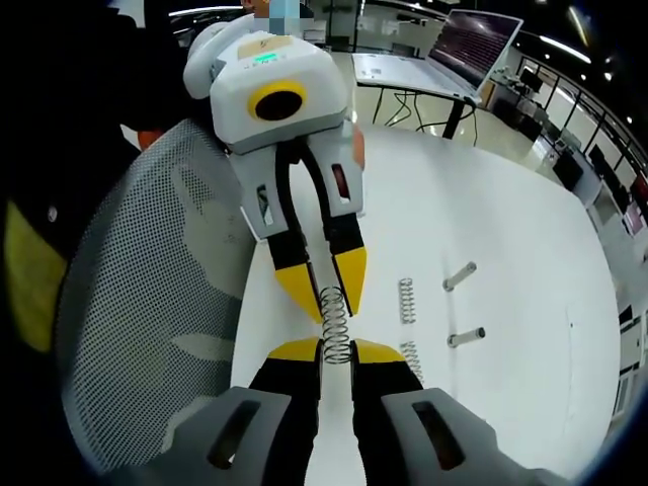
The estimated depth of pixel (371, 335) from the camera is 8.5 in.
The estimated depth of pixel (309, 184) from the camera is 13.0 in.
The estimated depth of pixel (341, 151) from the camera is 5.1 in.
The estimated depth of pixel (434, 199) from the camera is 12.8 in.
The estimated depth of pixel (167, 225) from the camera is 6.6 in.
